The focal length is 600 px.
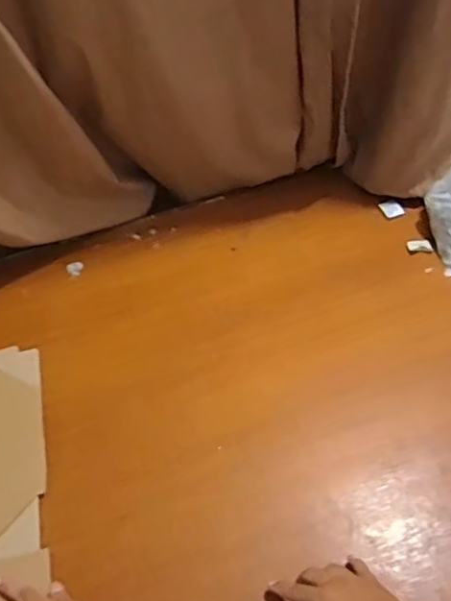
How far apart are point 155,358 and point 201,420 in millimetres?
109

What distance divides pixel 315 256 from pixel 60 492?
48.0 cm

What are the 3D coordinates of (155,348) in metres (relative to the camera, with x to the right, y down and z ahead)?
(-0.097, 0.065, 0.833)

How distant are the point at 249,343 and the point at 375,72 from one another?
426 mm

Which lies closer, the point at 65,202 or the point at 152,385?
the point at 152,385

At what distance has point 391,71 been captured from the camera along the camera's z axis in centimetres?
83.8

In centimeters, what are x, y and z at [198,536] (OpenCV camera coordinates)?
(-3.1, 26.0, 67.1)

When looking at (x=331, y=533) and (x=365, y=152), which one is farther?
(x=365, y=152)

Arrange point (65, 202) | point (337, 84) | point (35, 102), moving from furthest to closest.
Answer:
point (65, 202), point (337, 84), point (35, 102)

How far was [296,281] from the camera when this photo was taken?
886mm

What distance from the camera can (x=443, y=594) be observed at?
0.60 meters

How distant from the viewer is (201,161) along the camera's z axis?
2.951ft

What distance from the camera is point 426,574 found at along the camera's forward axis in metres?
0.62

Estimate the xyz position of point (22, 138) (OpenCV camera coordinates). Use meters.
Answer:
(-0.270, -0.215, 0.795)

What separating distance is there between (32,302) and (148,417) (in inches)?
10.04

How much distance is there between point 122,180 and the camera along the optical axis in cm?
94.1

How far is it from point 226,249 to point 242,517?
0.41 meters

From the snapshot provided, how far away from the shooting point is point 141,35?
706 mm

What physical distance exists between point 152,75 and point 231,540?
56.0 centimetres

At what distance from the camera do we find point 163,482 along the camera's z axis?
0.72 metres

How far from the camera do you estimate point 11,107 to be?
29.25 inches

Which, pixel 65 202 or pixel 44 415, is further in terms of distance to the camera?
pixel 65 202

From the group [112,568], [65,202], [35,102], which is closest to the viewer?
[112,568]
